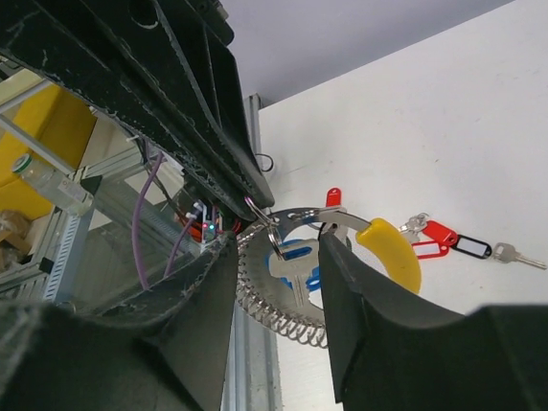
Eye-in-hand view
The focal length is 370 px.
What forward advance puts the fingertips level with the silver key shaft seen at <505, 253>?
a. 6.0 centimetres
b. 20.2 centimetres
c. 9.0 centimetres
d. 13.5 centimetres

d. 13.5 centimetres

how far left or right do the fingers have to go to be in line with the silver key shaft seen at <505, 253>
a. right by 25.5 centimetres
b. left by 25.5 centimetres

a. right by 25.5 centimetres

